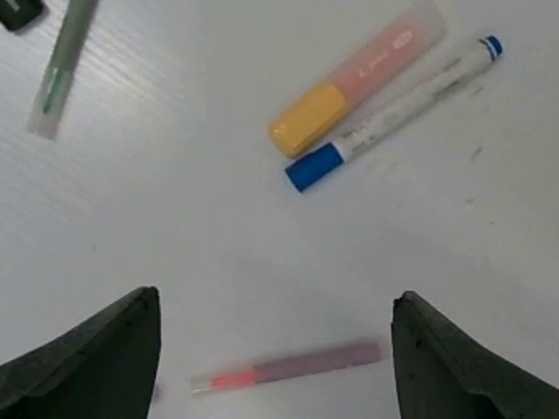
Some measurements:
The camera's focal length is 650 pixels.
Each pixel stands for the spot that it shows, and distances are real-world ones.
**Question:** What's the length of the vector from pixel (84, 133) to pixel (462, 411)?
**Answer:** 31.8cm

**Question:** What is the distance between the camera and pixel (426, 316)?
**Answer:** 12.0cm

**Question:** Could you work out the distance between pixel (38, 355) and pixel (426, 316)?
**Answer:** 6.8cm

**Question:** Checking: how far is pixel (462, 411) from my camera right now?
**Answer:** 8.1cm

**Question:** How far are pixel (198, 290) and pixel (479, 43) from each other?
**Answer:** 21.6cm

